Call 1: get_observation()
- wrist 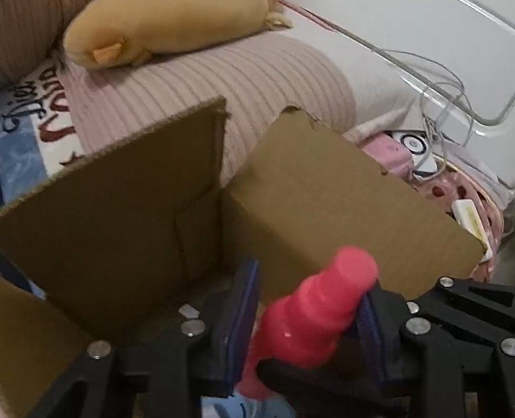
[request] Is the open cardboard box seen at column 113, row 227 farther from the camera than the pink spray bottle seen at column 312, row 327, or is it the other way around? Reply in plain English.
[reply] The open cardboard box is further.
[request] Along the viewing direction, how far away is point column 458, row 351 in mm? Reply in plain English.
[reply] The camera is 63 mm from point column 458, row 351.
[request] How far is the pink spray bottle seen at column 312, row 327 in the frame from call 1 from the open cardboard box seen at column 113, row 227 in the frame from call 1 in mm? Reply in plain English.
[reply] Roughly 110 mm in a straight line.
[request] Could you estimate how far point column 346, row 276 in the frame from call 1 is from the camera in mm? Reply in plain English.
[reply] 94 mm.
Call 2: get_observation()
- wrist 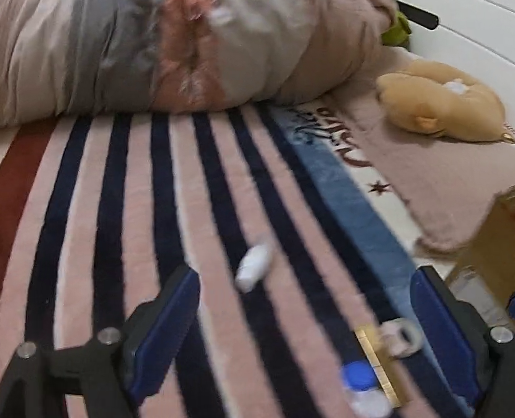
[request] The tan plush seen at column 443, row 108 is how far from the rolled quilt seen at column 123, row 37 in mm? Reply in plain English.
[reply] I get 524 mm.
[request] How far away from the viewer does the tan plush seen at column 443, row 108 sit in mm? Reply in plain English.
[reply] Looks like 448 mm.
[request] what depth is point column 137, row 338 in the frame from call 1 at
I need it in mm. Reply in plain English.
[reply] That's 238 mm.
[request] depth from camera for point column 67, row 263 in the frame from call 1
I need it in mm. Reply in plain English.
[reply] About 144 mm.
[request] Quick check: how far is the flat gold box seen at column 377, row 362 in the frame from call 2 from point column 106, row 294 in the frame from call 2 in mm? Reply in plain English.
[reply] About 260 mm apart.
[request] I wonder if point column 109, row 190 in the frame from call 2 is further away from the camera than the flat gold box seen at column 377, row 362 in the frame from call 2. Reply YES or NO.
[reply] YES
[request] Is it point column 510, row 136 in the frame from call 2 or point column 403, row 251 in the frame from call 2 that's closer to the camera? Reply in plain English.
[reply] Point column 403, row 251 in the frame from call 2, it seems.
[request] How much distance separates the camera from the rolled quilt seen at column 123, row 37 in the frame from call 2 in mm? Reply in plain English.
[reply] I'd estimate 405 mm.
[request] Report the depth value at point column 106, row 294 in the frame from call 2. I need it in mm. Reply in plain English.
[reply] 273 mm from the camera.
